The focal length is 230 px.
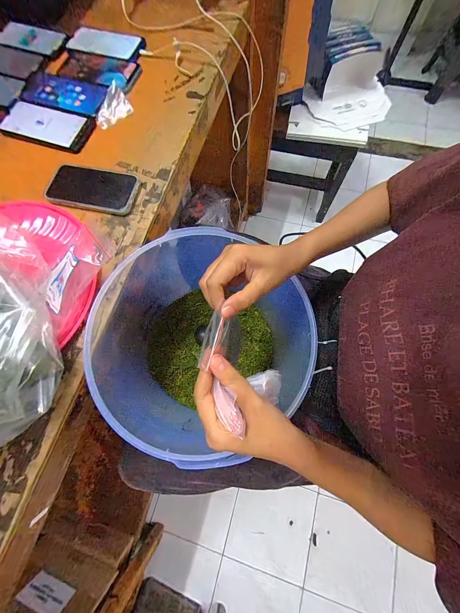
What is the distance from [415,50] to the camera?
4.538 feet

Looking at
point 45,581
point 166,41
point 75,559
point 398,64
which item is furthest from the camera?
point 398,64

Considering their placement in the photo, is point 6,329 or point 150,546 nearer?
point 6,329

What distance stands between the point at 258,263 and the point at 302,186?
48.01 inches

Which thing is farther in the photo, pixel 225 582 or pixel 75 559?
pixel 225 582

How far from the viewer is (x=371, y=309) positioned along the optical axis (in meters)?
0.243

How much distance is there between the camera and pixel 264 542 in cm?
92.3

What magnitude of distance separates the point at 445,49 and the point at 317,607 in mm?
2551

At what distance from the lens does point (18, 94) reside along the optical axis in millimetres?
434

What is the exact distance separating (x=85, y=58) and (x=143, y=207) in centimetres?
37.8

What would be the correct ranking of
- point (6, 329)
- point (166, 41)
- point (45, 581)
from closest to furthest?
point (6, 329), point (166, 41), point (45, 581)

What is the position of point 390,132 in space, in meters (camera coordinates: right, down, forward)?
(0.942, -1.021, 1.339)

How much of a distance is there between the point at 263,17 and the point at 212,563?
1731mm

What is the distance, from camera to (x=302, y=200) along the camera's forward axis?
1.275 metres

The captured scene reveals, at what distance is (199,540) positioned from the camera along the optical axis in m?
0.892

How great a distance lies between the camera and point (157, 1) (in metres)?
0.541

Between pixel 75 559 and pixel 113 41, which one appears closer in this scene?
pixel 113 41

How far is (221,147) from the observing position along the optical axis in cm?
88.2

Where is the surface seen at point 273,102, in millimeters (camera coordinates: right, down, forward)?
(150, -706, 790)

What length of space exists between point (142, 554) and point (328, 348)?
3.171 feet

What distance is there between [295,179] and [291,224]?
0.732 feet

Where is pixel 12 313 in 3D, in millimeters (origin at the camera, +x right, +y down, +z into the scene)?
(-246, 8, 258)

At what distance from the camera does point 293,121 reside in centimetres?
83.4
